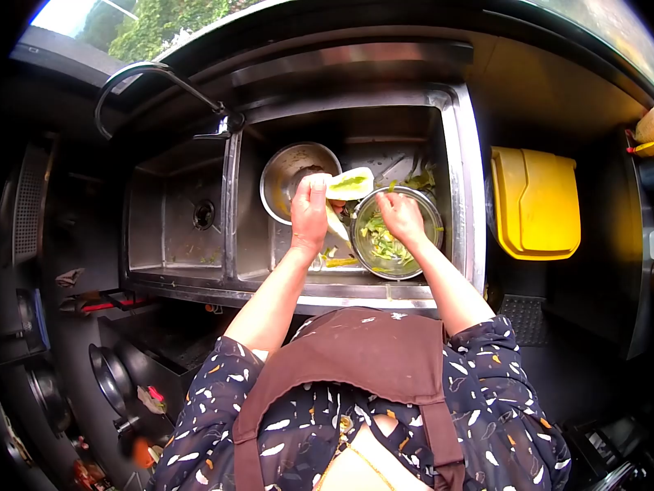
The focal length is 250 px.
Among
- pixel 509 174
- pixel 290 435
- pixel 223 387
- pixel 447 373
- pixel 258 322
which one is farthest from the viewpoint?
pixel 509 174

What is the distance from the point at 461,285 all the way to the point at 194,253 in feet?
3.00

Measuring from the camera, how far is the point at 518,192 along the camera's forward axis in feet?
2.04

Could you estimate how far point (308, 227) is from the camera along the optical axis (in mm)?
362

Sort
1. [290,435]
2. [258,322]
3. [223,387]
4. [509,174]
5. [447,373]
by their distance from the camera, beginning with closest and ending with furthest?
[290,435]
[447,373]
[223,387]
[258,322]
[509,174]

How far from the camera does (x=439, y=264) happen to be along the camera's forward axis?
367mm

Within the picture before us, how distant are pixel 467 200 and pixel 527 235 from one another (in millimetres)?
382

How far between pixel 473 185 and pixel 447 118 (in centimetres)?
16.8

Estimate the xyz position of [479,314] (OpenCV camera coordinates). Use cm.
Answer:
(21.6, 9.5, 29.8)

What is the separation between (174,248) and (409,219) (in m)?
0.95

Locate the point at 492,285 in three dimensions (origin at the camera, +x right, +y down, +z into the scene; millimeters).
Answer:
(747, 170, 946)

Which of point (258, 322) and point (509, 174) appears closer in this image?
point (258, 322)

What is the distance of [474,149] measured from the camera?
0.45 metres

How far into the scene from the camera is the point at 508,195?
633mm

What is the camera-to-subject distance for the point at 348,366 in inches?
8.67

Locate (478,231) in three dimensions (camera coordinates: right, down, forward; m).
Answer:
(0.313, -0.034, 0.453)

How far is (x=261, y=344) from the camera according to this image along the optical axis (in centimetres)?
32.4

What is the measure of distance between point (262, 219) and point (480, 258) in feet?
1.95

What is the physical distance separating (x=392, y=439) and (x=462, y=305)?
0.748ft

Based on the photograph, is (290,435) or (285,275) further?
(285,275)

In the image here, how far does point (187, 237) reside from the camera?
902 mm

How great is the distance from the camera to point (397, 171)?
2.295 ft
